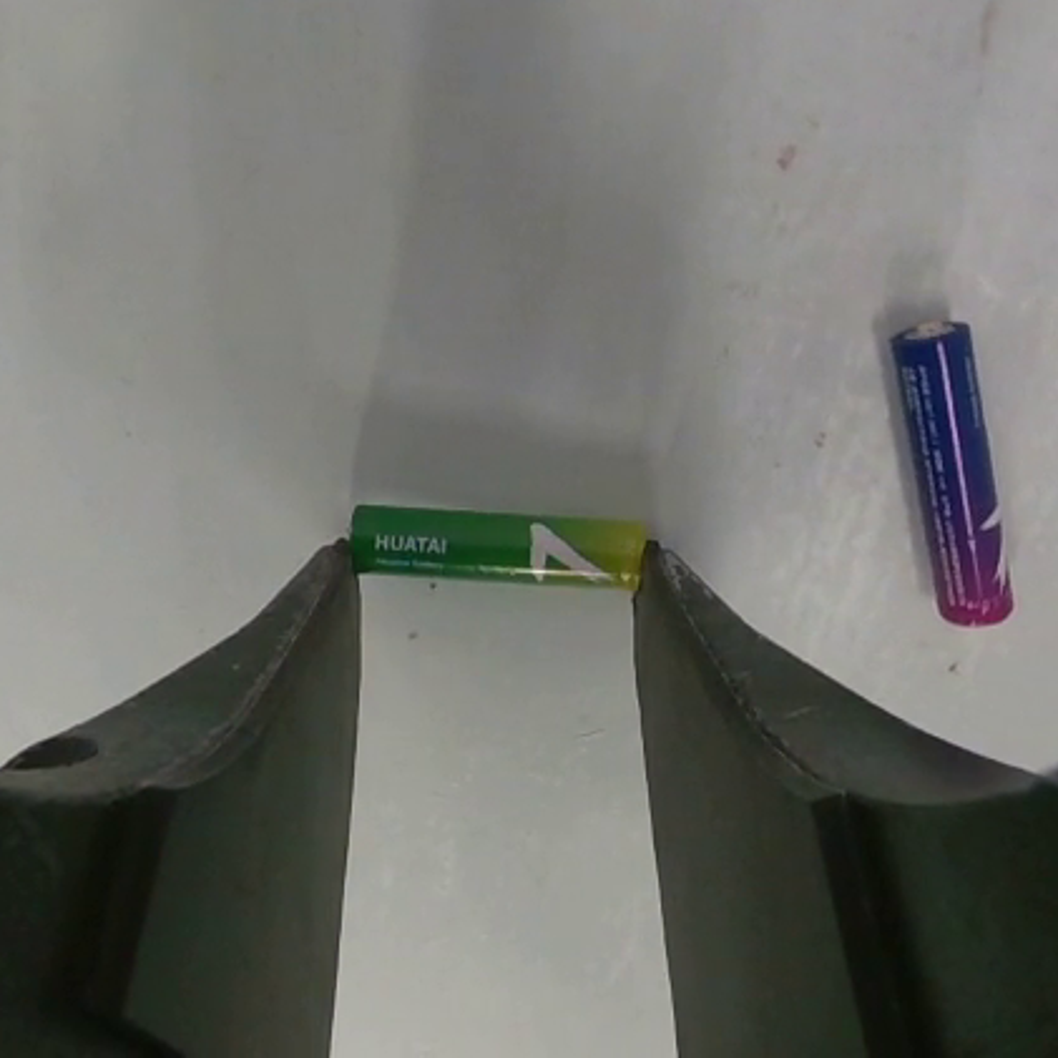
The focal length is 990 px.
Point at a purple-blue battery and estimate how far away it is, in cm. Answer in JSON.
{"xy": [933, 355], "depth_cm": 13.2}
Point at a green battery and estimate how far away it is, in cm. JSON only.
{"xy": [531, 549], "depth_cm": 14.8}
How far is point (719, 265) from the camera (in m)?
0.140
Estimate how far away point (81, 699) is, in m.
0.172
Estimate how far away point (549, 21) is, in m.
0.133
